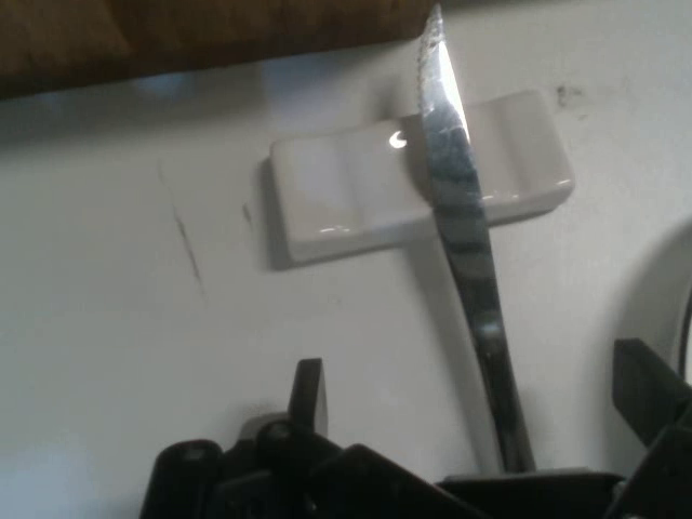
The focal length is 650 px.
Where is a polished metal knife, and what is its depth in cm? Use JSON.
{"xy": [457, 199], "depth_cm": 22.0}
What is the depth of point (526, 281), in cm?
23.7
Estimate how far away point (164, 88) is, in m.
0.252
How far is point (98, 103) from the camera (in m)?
0.250
